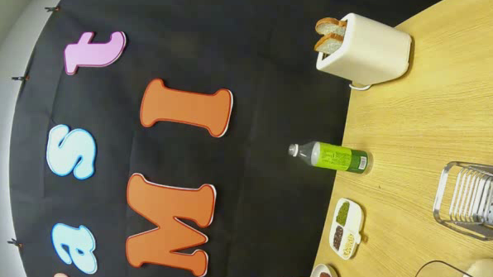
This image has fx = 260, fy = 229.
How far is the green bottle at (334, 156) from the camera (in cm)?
62.5
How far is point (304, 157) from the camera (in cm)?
61.0
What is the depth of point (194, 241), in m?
0.83
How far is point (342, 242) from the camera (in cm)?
68.8
